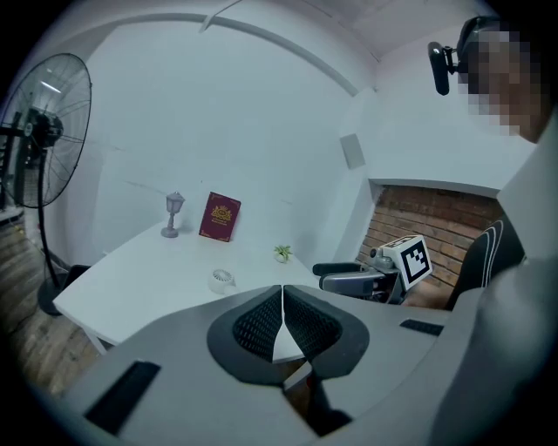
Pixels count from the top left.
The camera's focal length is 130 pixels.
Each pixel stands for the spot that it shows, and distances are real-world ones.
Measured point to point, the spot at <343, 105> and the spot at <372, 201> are 0.757m apart.
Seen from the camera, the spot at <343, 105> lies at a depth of 0.743m.
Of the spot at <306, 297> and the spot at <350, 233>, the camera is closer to the spot at <306, 297>.
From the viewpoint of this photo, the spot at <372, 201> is 0.804m away.
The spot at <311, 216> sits 0.828m from the camera.
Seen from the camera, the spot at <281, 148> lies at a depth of 0.677m.
